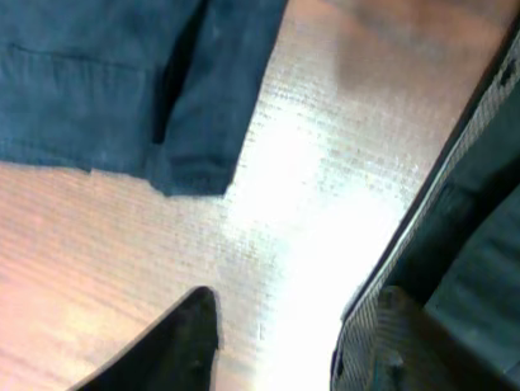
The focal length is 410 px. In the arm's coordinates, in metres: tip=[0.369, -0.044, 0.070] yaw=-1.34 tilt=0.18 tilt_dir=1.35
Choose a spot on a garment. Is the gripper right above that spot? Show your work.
Garment: at (84, 42)
Spot straight below the gripper: (329, 176)
Offset right in the image ≈ -0.077 m
Offset up in the image ≈ 0.053 m
Image right, in the arm's axes = (cos(yaw), sin(yaw)) = (cos(-1.34), sin(-1.34)) = (0.229, -0.973)
Image up, in the arm's axes = (-sin(yaw), cos(yaw)) = (0.973, 0.229)
Move = offset right * image right + offset up * image up = -0.077 * (0.229, -0.973) + 0.053 * (0.973, 0.229) = (0.034, 0.087) m
New position = tip + move = (0.369, -0.044) + (0.034, 0.087) = (0.403, 0.043) m
Length of the move = sqrt(0.034^2 + 0.087^2) = 0.093 m
Lined up (within 0.02 m)? 0.093 >= 0.02, so no
